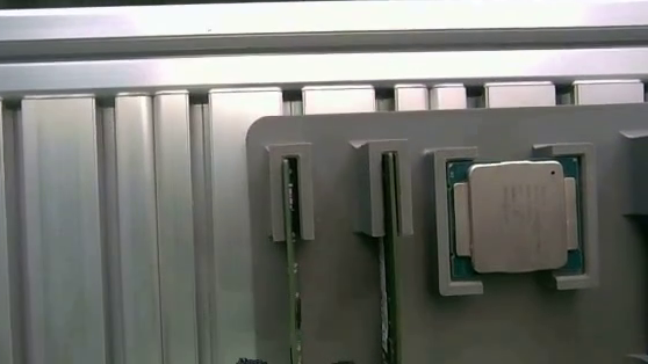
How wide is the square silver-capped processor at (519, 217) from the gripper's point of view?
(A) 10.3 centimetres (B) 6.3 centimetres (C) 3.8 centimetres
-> (C)
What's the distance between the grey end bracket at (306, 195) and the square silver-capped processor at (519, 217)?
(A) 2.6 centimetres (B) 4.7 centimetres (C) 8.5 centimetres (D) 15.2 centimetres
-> (C)
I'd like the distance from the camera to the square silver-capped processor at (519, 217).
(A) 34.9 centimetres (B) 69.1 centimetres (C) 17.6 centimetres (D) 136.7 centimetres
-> (C)
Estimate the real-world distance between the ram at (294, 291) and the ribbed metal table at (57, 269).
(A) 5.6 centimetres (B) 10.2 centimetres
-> (B)
